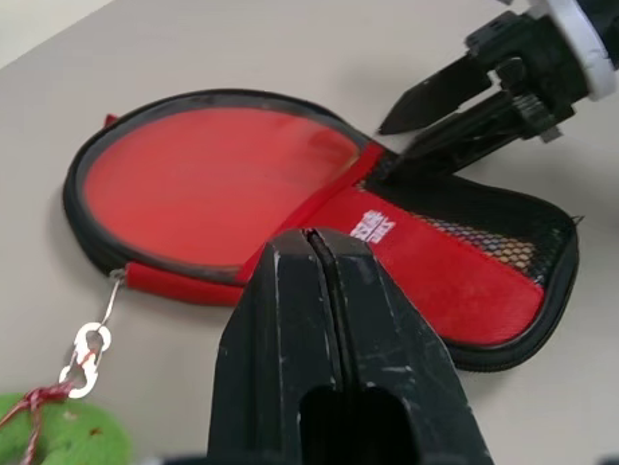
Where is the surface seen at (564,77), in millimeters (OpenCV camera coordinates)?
(115, -70, 246)

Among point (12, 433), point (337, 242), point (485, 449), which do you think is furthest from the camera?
point (12, 433)

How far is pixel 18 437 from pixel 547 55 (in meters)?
0.27

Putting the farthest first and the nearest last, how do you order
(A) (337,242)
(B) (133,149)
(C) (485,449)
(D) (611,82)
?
(B) (133,149) → (D) (611,82) → (A) (337,242) → (C) (485,449)

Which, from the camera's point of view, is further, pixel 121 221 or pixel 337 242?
pixel 121 221

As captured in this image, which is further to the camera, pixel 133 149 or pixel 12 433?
pixel 133 149

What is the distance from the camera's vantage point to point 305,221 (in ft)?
0.86

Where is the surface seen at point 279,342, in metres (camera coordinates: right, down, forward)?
(-0.004, 0.013, 0.064)

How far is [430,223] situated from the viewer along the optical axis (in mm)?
262

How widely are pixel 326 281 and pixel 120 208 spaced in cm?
22.5

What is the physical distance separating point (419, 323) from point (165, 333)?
0.18m

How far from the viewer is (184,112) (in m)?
0.34

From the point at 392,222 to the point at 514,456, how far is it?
0.358ft

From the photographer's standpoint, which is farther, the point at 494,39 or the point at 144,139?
the point at 144,139

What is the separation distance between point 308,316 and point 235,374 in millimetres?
11

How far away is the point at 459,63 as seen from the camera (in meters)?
0.30

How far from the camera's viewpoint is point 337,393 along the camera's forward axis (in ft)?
0.20

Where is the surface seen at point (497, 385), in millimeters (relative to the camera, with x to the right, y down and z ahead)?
(72, 59, 215)

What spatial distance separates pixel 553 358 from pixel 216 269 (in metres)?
0.14

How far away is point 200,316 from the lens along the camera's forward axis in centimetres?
23.9

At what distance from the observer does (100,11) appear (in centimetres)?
56.1

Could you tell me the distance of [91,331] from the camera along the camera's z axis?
233 mm

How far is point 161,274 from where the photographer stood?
23.8cm
